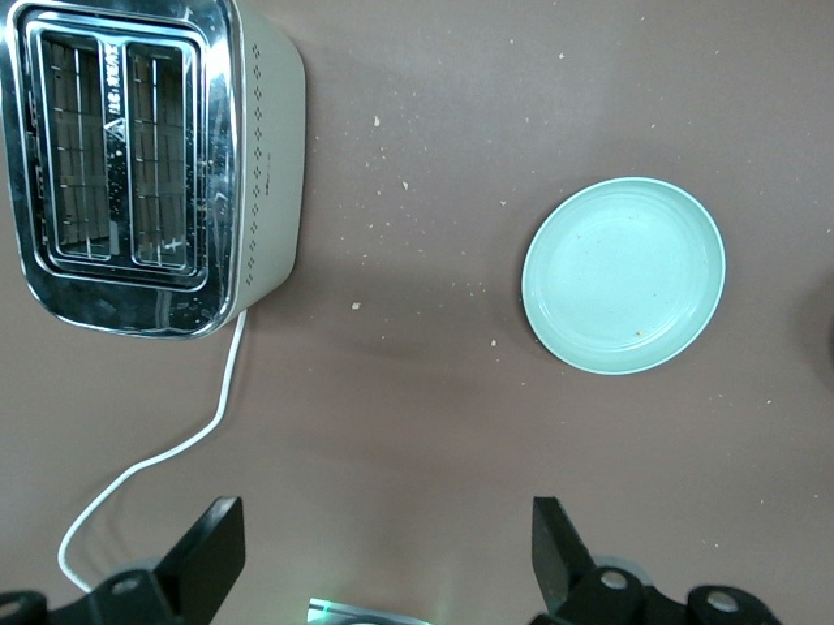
> Estimate the blue plate's real width, not how big it looks in the image.
About 19.8 cm.
> How far is it from the blue plate located at (623, 266) over to the toaster located at (154, 111)?
About 42.9 cm.
> Which one is more in the foreground, the toaster located at (154, 111) or the blue plate?
The toaster.
